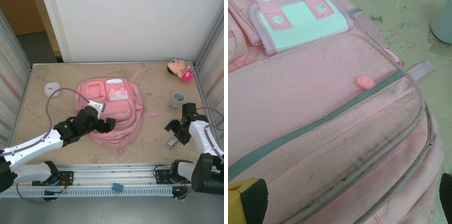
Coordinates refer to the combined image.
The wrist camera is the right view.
- is the student bag at (291,108) more right than the gripper fingers
(Y/N)
- N
- With 8 centimetres more along my pointing direction, would I still be short of the student bag at (291,108)? (Y/N)
- Y
